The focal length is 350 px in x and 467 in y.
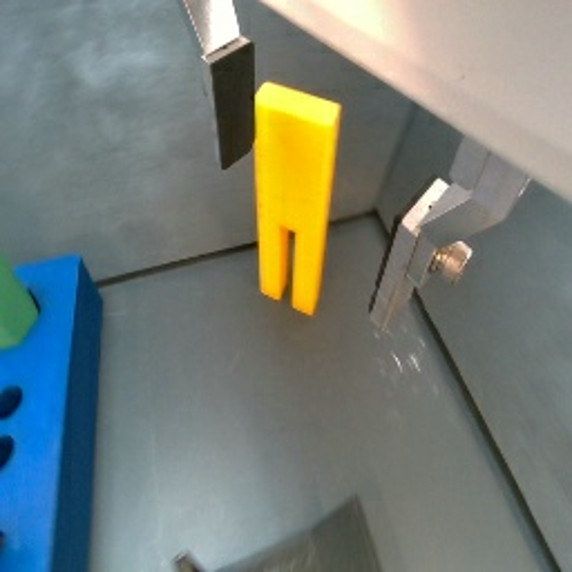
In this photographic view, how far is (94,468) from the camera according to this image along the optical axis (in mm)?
260

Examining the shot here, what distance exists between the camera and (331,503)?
25.0 cm

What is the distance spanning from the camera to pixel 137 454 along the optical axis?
10.42 inches

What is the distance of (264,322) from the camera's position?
0.322 m

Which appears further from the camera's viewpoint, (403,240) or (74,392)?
(74,392)

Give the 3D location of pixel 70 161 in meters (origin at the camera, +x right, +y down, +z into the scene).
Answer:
(-0.188, -0.086, 0.312)

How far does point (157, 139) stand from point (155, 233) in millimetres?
66

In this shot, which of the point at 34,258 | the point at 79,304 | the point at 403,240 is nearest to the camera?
the point at 403,240

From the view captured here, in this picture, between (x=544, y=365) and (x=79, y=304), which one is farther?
(x=79, y=304)

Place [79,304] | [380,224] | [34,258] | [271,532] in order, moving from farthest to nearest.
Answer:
[380,224], [34,258], [79,304], [271,532]

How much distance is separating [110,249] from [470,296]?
0.325 meters

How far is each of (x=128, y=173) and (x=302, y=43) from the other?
19.0cm

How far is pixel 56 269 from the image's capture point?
11.16 inches

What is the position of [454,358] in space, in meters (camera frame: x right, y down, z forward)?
(0.147, 0.044, 0.292)

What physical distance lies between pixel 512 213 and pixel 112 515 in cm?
35.3

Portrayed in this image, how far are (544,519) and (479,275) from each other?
13.8 cm

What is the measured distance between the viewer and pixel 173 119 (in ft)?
1.068

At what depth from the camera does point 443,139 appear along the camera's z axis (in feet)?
1.112

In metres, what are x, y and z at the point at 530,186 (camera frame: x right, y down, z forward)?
(0.203, -0.062, 0.280)

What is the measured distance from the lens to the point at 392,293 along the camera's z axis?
0.396 feet

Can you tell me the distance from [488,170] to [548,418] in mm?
227

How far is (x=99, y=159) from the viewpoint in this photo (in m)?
0.317

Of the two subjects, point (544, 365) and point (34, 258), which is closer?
point (544, 365)
